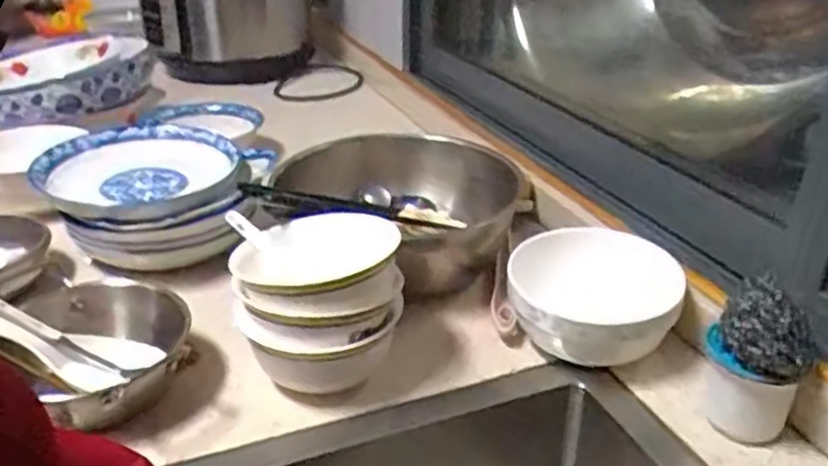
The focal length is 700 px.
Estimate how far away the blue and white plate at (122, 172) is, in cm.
67.5
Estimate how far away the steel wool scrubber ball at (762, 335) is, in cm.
43.5
